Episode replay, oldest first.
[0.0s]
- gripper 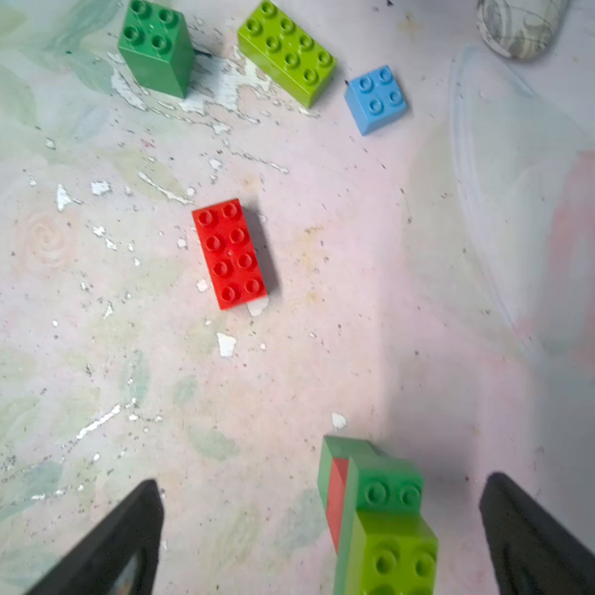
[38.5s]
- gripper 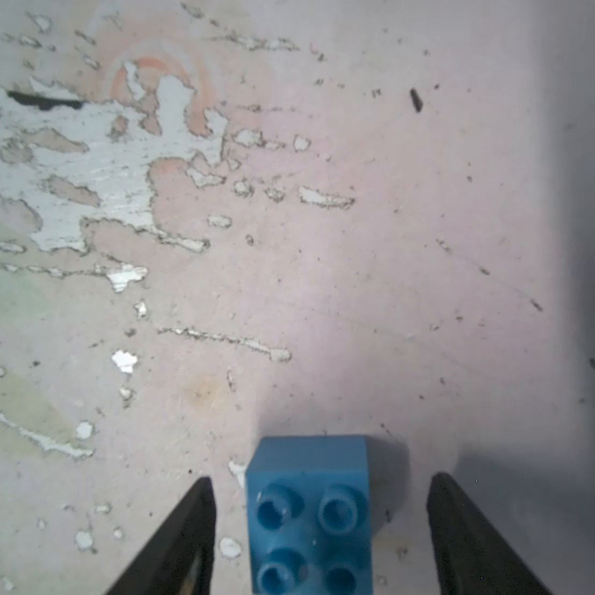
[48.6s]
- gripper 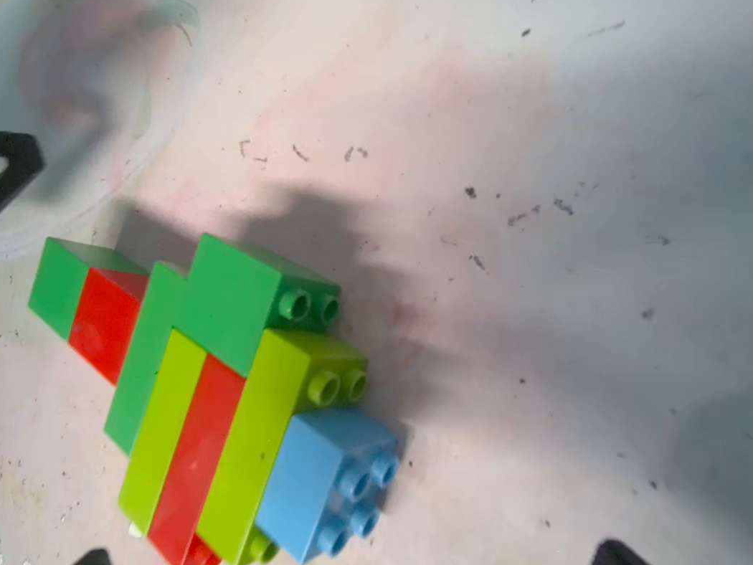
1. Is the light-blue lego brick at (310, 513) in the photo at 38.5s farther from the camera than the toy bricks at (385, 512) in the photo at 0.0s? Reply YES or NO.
NO
